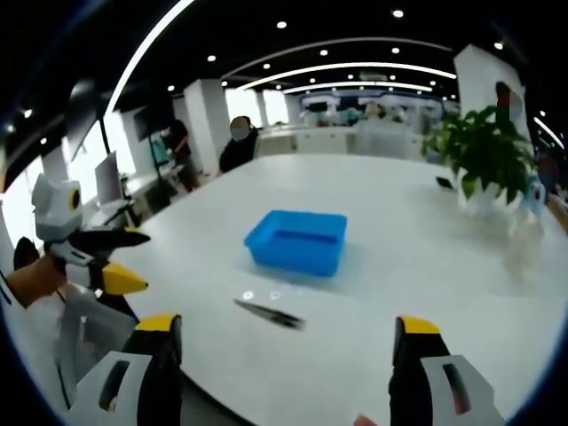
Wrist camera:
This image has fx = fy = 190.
Question: Along the viewing direction, how far away is the surface at <263, 372>?
Answer: I'd estimate 0.181 m.

Question: Along the viewing direction, how far away is the surface at <430, 295>?
Answer: I'd estimate 0.222 m.

Question: Along the viewing direction, how far away is the surface at <134, 288>?
Answer: I'd estimate 0.128 m.

Question: Along the viewing direction, how far away is the surface at <383, 298>?
Answer: I'd estimate 0.244 m.

Question: Along the viewing direction, how far away is the surface at <128, 249>?
Answer: I'd estimate 0.480 m.

